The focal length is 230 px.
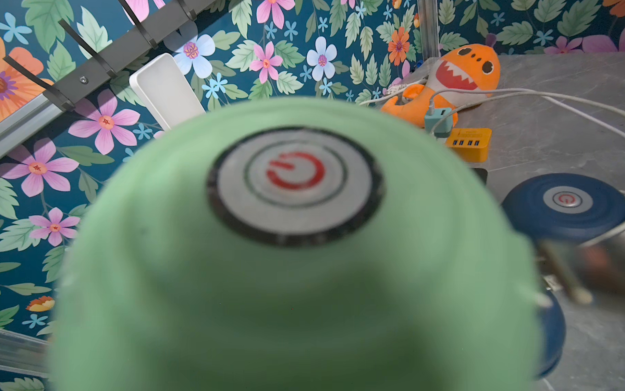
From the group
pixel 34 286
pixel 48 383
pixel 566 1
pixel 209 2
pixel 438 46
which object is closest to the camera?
pixel 209 2

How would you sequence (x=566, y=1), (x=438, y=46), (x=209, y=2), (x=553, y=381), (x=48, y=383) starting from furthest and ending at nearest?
(x=438, y=46), (x=566, y=1), (x=48, y=383), (x=209, y=2), (x=553, y=381)

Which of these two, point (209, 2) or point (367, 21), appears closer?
point (209, 2)

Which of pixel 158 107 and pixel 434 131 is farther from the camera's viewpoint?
pixel 434 131

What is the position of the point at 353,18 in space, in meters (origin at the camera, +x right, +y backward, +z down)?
(0.096, -0.560, -0.403)

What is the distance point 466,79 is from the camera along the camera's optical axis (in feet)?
1.511

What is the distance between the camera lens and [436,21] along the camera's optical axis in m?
0.666

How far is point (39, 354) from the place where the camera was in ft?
1.417

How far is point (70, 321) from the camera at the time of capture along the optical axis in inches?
3.31

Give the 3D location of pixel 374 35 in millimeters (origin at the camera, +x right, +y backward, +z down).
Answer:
(159, -610, -394)

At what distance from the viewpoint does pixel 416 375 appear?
76mm

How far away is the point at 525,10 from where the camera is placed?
1.787ft

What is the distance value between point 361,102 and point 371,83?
0.055 meters

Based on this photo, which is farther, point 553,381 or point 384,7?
point 384,7

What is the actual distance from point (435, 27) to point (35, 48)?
87.1cm

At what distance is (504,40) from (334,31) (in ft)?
1.418

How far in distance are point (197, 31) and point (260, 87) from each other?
0.480ft

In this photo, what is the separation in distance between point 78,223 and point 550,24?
1046mm

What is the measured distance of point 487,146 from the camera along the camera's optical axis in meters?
0.409

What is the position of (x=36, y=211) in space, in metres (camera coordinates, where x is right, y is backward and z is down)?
(-0.479, -0.370, 0.026)

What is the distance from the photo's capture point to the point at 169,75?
27.2cm

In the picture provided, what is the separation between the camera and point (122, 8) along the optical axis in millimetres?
343

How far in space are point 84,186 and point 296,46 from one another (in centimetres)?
49.5
